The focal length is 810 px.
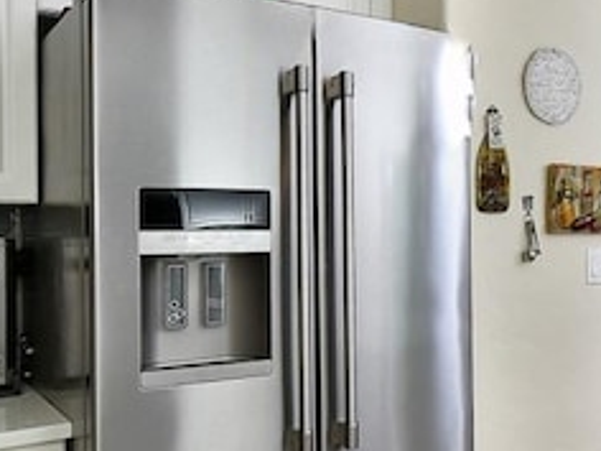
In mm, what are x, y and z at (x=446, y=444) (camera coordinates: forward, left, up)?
(1944, -360, -532)

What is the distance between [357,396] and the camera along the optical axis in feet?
5.93

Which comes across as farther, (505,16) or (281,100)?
(505,16)

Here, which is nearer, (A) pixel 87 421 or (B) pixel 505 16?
(A) pixel 87 421

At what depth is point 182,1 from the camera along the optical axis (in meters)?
1.66

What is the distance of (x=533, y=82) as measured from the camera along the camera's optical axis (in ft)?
7.48

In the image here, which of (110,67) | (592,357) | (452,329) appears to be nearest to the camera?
(110,67)

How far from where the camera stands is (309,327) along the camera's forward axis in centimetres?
174

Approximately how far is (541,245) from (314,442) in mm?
955

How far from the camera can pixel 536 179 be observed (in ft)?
7.55

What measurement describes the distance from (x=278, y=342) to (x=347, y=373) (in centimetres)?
17

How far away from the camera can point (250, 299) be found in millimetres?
1788

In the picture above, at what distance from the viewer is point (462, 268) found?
1958mm

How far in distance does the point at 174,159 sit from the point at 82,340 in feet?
1.28

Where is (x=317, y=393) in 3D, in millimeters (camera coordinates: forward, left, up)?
(1758, -44, -358)

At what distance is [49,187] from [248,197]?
489 mm

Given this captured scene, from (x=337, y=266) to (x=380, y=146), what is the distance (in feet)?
0.97

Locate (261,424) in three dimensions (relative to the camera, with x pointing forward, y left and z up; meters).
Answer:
(1.72, 0.07, -0.41)

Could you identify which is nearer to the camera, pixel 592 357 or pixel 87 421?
pixel 87 421

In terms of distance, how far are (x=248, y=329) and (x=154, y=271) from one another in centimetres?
23

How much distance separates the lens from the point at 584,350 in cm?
237

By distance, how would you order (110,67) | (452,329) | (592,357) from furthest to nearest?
1. (592,357)
2. (452,329)
3. (110,67)

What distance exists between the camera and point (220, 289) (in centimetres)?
177
